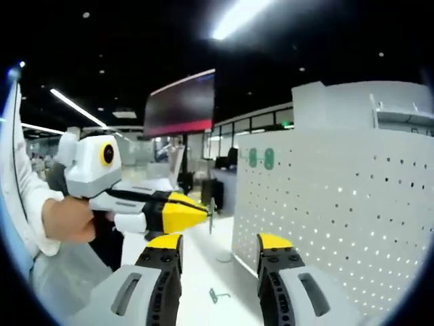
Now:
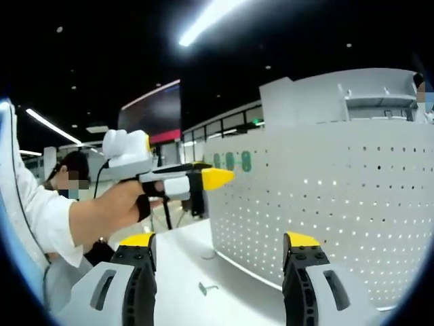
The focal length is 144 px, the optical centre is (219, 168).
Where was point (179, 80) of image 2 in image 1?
[214, 69]
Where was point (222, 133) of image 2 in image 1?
[250, 131]
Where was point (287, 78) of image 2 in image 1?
[320, 82]
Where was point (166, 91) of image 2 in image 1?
[200, 79]
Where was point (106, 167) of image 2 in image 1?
moved
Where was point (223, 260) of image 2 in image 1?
[238, 264]
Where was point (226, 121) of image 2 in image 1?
[255, 120]
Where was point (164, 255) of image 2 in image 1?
hidden
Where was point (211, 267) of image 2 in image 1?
[225, 271]
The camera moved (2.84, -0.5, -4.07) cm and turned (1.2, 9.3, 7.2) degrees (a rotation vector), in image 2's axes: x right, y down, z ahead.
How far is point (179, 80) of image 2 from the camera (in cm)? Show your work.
Same point in image 1: (214, 69)
Lens distortion: too large to triangulate
Depth by eye ~ 65.5 cm
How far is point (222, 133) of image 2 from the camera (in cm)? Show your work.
Same point in image 1: (250, 131)
Lens distortion: small
Without the rotation = (250, 131) rotated by (-1.2, -9.3, -7.2) degrees = (222, 133)
Shift in x = 222 - 222 = 0 px, too small to triangulate
Depth by eye ~ 484.4 cm
